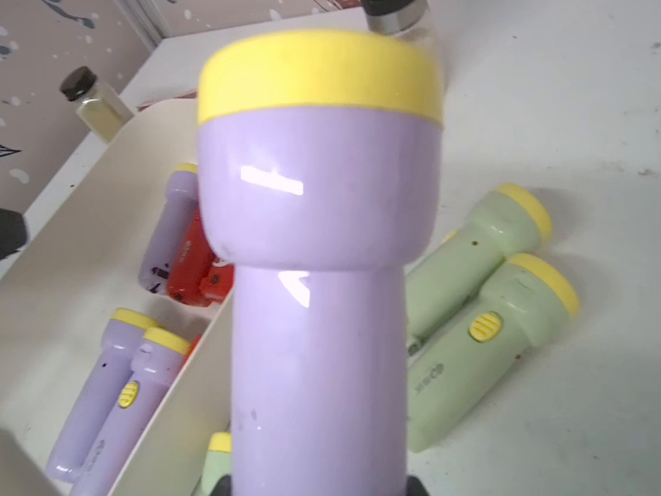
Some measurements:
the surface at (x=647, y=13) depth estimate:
35.8cm
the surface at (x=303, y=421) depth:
6.6cm
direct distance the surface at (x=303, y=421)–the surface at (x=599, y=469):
21.1cm
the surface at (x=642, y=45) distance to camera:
34.1cm
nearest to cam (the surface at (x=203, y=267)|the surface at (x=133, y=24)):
The surface at (x=203, y=267)
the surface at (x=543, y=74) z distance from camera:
36.2cm
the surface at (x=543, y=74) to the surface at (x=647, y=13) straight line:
9.5cm
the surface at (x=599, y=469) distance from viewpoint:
20.3cm
